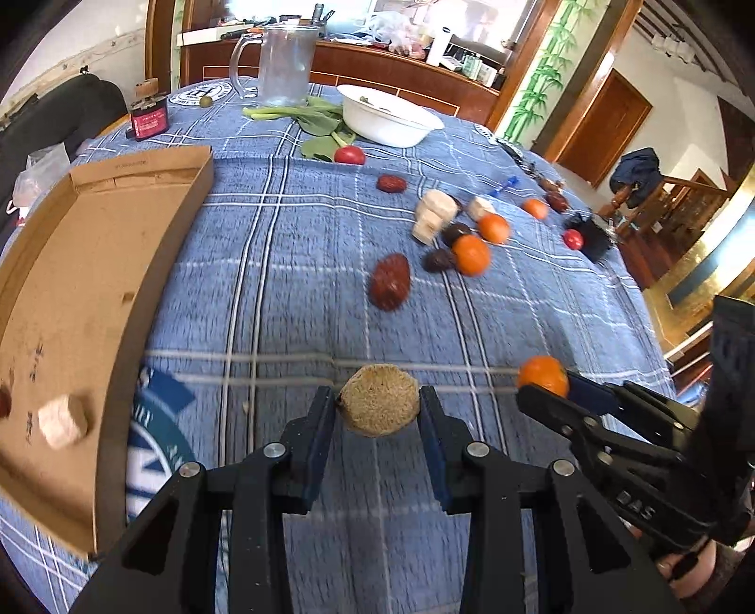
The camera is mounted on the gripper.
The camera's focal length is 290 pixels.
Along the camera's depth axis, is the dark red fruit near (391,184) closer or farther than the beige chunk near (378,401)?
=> Farther.
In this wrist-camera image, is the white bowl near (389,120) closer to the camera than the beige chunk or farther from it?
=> Farther.
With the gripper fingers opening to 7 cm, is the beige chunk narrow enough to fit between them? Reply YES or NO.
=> YES.
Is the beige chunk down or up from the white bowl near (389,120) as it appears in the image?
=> Down.
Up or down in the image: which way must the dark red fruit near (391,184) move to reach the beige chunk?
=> Down.
